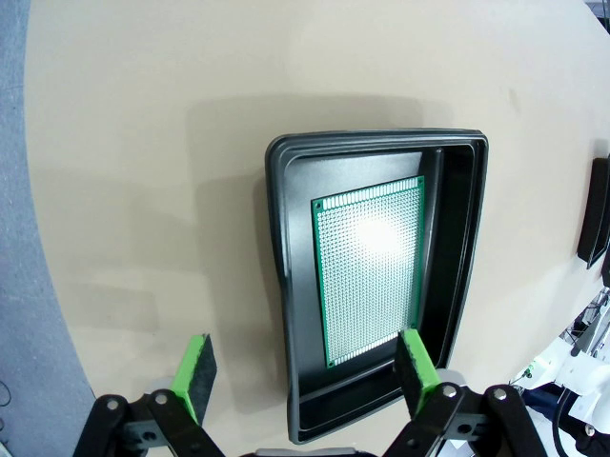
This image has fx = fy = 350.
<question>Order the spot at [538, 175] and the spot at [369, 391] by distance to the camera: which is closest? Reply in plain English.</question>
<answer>Closer: the spot at [369, 391]</answer>
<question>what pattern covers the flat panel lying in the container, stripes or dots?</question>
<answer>dots</answer>
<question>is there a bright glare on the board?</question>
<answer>yes, there's a bright glare on it.</answer>
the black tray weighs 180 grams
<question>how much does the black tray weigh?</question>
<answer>180 grams</answer>
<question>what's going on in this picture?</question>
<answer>a gripper with green-sided fingers is reaching toward a black tray holding a green perforated circuit board on a beige table.</answer>
